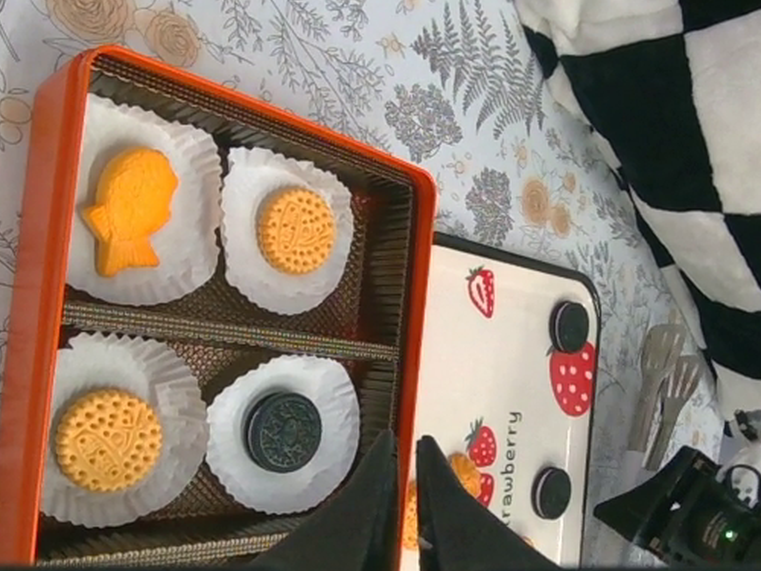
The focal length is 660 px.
Operator: Planning a pinch grasp: is the black cookie at <283, 422> narrower than the 30 millimeters finger gap?
A) No
B) Yes
Robot: A
